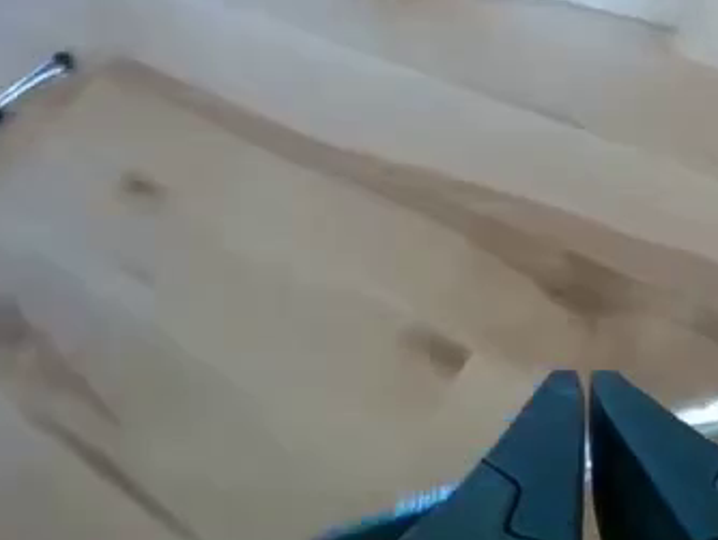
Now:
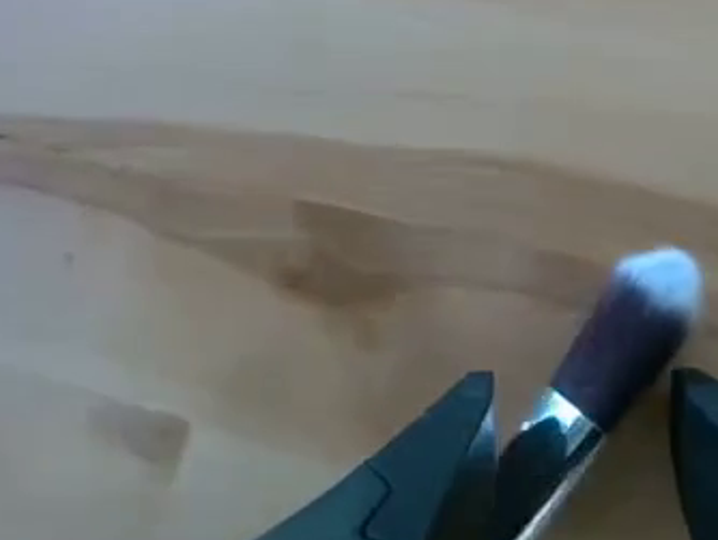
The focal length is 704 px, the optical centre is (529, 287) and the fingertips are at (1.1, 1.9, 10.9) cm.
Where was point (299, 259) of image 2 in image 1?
[563, 282]
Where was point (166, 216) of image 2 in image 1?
[485, 237]
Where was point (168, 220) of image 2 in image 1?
[485, 240]
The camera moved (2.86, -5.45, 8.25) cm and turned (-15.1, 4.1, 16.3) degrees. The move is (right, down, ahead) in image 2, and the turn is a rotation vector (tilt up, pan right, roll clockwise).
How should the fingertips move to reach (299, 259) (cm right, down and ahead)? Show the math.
In image 1: (563, 282)
Lens distortion: small
Without the rotation = (563, 282) rotated by (15.1, -4.1, -16.3) degrees = (483, 92)
Parallax in x = 483 − 299 = 184 px
Pixels from centre = 483 − 529 = -46 px
Depth = (focal length × move right − pixels from centre × move ahead) ÷ parallax = (704 × 2.86 − (-46) × 8.25) ÷ 184 = (2013.44 − (-379.5)) ÷ 184 = 2392.94 ÷ 184 = 13.0 cm
Right of the camera = (x − centre x) × depth ÷ focal length = (299 − 529) × 13.0 ÷ 704 = -4.2 cm
Down from the camera = (y − centre y) × depth ÷ focal length = (259 − 287) × 13.0 ÷ 704 = -0.5 cm
From the fingertips = (right, down, depth) − fingertips = (-4.2, -0.5, 13.0) − (1.1, 1.9, 10.9) = (-5.3, -2.4, 2.1) cm
Is that point where the fingertips would close? no
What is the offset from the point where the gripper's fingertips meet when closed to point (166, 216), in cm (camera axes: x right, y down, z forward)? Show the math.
In image 1: (485, 237)
Lens distortion: small
Without the rotation = (485, 237) rotated by (15.1, -4.1, -16.3) degrees = (390, 67)
Parallax in x = 390 − 166 = 224 px
Pixels from centre = 390 − 529 = -139 px
Depth = (focal length × move right − pixels from centre × move ahead) ÷ parallax = (704 × 2.86 − (-139) × 8.25) ÷ 224 = (2013.44 − (-1146.75)) ÷ 224 = 3160.19 ÷ 224 = 14.1 cm
Right of the camera = (x − centre x) × depth ÷ focal length = (166 − 529) × 14.1 ÷ 704 = -7.3 cm
Down from the camera = (y − centre y) × depth ÷ focal length = (216 − 287) × 14.1 ÷ 704 = -1.4 cm
From the fingertips = (right, down, depth) − fingertips = (-7.3, -1.4, 14.1) − (1.1, 1.9, 10.9) = (-8.4, -3.3, 3.2) cm
Is that point where the fingertips would close? no
